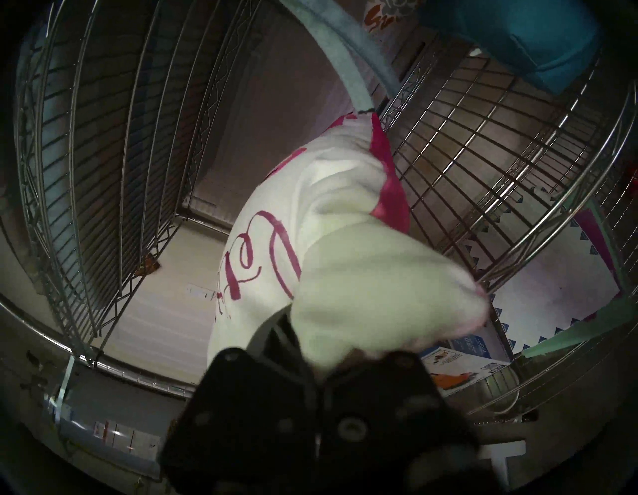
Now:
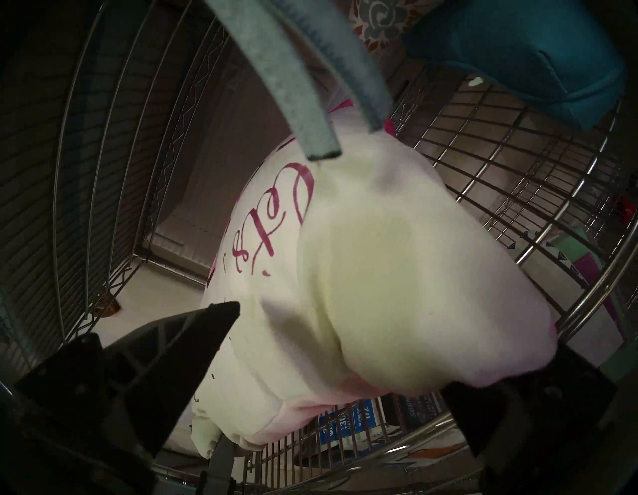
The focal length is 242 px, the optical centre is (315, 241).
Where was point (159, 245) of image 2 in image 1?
[194, 208]
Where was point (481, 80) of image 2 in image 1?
[479, 51]
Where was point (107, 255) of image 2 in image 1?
[157, 212]
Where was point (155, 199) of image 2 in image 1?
[193, 163]
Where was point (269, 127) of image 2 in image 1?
[292, 91]
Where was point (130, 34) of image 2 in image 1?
[180, 17]
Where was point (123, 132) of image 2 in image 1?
[173, 101]
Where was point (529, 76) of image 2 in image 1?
[508, 52]
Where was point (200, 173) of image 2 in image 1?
[229, 137]
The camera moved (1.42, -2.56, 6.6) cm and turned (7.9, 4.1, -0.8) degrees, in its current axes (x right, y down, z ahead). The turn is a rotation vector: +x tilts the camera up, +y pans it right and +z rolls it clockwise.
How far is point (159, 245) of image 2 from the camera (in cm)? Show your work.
In image 1: (194, 208)
Lens distortion: too large to triangulate
Estimated depth ≈ 70.2 cm
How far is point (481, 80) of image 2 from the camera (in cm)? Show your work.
In image 1: (479, 51)
Lens distortion: too large to triangulate
Estimated depth ≈ 19.2 cm
